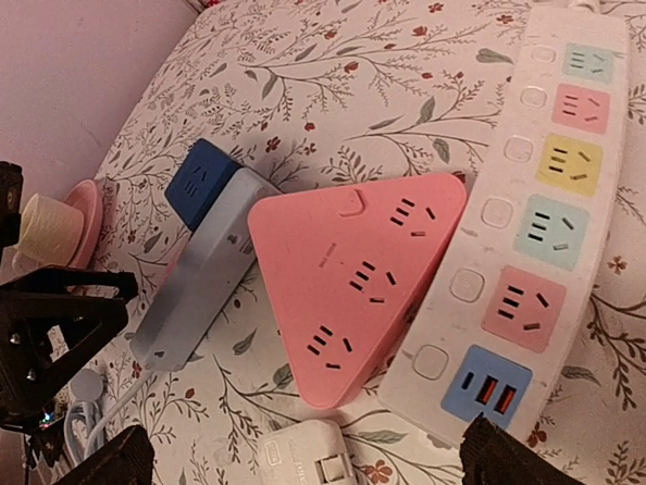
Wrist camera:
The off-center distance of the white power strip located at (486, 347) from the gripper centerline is 8 centimeters to the right.
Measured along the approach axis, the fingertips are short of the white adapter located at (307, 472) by 6 centimeters.
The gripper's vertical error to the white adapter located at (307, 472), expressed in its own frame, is 11 centimeters down.
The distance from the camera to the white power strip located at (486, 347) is 15 centimeters.
